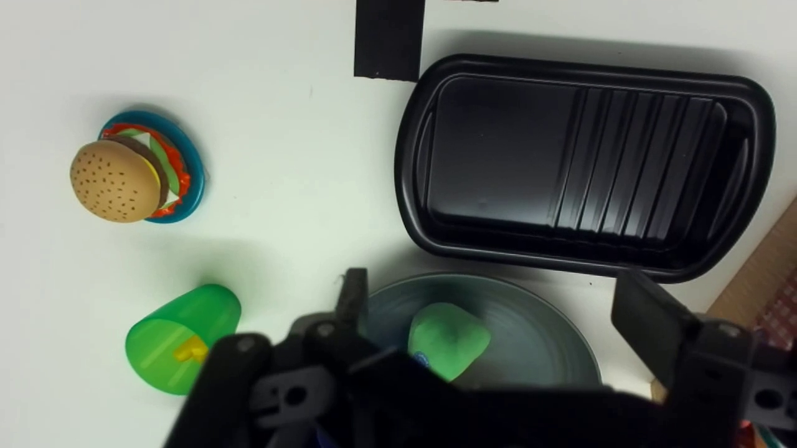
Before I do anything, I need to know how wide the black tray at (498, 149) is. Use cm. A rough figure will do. 15 cm
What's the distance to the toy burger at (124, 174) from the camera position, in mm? 339 mm
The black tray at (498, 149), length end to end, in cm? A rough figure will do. 26 cm
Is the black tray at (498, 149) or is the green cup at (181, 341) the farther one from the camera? the green cup
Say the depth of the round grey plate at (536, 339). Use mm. 410 mm
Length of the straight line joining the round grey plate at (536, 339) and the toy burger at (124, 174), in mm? 362 mm
